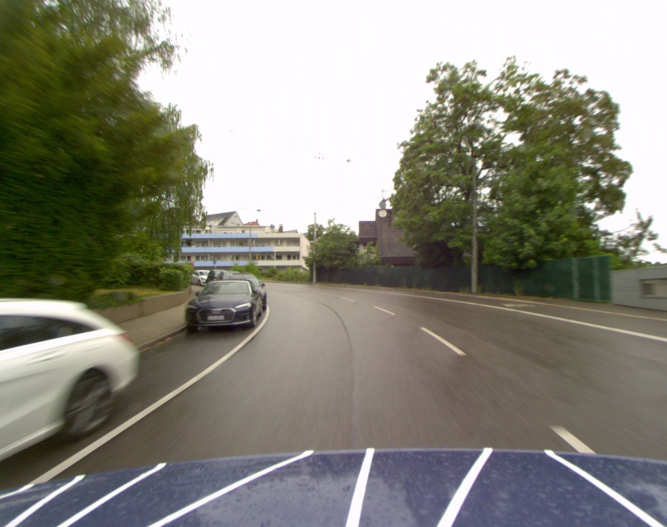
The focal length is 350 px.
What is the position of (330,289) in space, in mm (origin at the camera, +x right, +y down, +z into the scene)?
(2, 2256, 30527)

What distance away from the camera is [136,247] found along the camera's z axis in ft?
36.9

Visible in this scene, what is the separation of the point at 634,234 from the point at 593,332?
64.7ft

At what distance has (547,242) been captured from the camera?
16.5m

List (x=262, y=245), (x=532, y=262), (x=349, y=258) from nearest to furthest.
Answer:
(x=532, y=262) → (x=349, y=258) → (x=262, y=245)

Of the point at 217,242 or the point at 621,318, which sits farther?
the point at 217,242

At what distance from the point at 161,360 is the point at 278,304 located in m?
10.8

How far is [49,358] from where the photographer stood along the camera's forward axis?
11.5ft

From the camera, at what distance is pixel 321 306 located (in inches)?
658

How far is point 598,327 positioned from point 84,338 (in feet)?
34.1

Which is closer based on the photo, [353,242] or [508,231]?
[508,231]

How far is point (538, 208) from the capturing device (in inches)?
635

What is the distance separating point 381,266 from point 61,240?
92.1ft

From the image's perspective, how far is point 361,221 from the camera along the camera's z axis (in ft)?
135

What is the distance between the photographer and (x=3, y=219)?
675 centimetres

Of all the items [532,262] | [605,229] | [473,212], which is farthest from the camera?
[605,229]

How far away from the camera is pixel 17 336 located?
11.0ft

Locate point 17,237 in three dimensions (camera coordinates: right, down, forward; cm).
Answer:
(-578, -46, 719)

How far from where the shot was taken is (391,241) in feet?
119

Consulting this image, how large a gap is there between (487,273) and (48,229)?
1893cm

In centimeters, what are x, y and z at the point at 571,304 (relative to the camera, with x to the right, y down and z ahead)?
(959, 162, 1290)

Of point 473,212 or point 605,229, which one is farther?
point 605,229

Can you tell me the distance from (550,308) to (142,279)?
18189 millimetres
